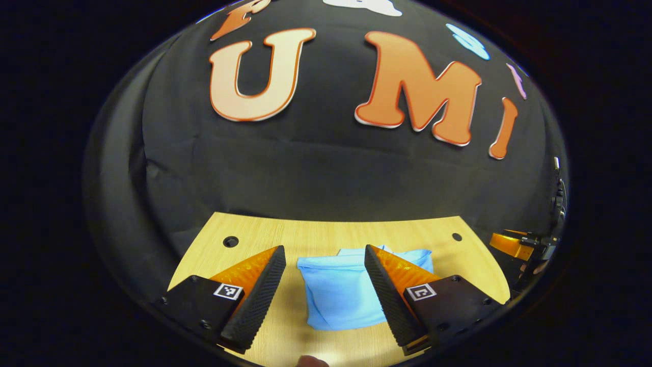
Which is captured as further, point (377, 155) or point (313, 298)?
point (377, 155)

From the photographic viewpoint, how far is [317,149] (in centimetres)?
38.5

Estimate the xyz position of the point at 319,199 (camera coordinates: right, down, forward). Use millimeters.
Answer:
(-20, 38, 483)

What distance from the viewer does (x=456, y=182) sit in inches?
17.10

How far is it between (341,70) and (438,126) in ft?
0.927

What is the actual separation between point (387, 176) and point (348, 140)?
0.156 meters

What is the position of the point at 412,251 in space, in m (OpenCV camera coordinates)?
(0.260, 0.218, 0.408)

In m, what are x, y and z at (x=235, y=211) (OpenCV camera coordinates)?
(-0.319, 0.096, 0.506)

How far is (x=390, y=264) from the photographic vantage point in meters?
0.109

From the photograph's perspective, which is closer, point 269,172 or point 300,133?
point 300,133

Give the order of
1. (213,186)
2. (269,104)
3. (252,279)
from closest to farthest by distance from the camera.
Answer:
(252,279)
(269,104)
(213,186)

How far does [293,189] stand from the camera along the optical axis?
46.0 centimetres

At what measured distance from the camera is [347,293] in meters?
0.287

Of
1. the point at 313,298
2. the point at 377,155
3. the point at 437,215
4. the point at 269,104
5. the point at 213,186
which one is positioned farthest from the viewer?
the point at 437,215

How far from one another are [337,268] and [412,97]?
49.8 centimetres

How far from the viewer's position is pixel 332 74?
0.275 metres

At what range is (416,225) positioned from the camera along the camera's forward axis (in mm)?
524

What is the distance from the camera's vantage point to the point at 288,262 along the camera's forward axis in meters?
0.370

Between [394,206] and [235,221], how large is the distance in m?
0.536

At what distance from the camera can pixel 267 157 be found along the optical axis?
15.60 inches

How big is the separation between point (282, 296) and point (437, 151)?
0.568 metres

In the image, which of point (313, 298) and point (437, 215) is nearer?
point (313, 298)

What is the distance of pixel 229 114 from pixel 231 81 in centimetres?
10.3
